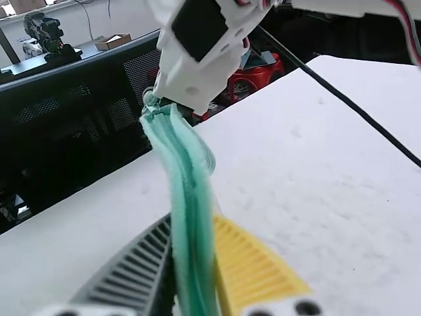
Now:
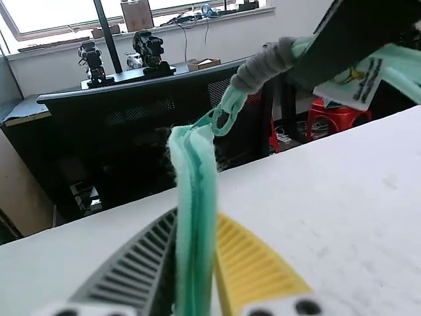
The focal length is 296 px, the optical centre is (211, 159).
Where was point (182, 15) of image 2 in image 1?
out of view
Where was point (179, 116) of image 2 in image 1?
[95, 103]
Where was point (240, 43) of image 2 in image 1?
[147, 14]
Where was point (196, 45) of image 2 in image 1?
[100, 21]
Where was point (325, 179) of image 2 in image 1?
[246, 139]
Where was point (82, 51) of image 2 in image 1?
out of view
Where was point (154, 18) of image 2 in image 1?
out of view
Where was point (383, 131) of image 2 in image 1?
[289, 86]
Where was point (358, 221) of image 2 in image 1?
[278, 170]
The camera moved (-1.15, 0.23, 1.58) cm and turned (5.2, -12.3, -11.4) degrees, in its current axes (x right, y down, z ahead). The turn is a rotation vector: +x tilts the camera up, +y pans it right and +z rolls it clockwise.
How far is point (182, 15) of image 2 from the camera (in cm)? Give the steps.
Match in image 1: out of view, so can't triangulate
Estimated depth ~ 207.3 cm
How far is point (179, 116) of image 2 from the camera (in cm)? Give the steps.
Match in image 1: (95, 103)
Lens distortion: small
Corrected for the turn = (95, 103) rotated by (-5.2, 12.3, 11.4) degrees = (174, 118)
Parallax in x = 174 - 179 = -5 px, too small to triangulate
Estimated depth ~ 59.4 cm
